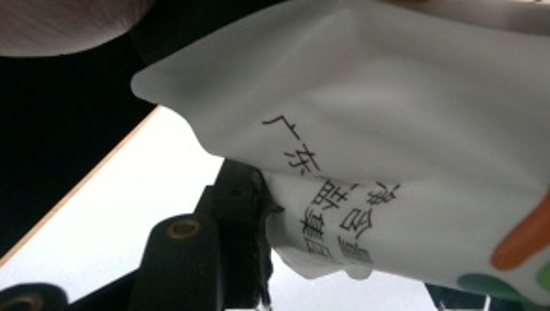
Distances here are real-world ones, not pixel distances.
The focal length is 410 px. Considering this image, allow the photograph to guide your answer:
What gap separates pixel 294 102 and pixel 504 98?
30mm

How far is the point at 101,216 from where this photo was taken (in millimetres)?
400

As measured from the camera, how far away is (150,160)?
45.7 cm

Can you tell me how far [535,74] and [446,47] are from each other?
0.013 m

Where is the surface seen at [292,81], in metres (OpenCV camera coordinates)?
(0.003, -0.012, 0.067)

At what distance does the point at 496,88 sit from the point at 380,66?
0.016 m

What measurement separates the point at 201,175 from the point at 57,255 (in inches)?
5.59

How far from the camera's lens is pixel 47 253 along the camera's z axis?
38.1 centimetres

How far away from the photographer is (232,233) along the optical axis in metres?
0.077

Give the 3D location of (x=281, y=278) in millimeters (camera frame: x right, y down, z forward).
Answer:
(5, 77, 259)

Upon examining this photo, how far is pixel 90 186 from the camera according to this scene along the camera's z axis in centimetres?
45.6

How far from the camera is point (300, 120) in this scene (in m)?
0.066

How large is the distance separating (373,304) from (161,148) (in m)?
0.320

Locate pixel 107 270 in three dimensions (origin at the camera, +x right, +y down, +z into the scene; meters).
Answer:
(-0.131, 0.090, 0.332)

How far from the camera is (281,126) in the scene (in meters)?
0.068

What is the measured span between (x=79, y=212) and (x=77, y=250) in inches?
2.47

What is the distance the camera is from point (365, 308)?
0.221 metres

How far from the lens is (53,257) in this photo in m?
0.374
